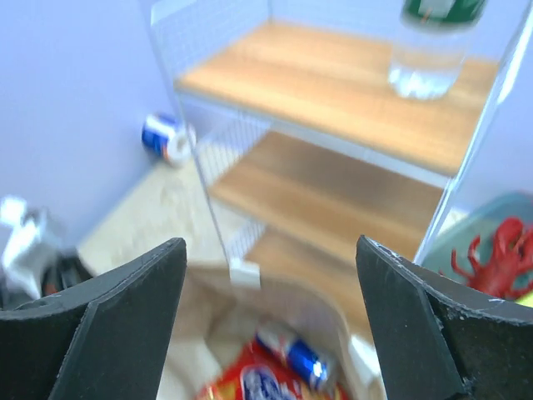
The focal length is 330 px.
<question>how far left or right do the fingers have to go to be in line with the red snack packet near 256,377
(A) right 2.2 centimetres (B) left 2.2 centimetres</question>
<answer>B</answer>
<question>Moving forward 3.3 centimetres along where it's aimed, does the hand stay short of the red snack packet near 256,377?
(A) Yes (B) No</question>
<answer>B</answer>
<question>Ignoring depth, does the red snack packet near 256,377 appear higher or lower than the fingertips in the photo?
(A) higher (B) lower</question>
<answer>B</answer>
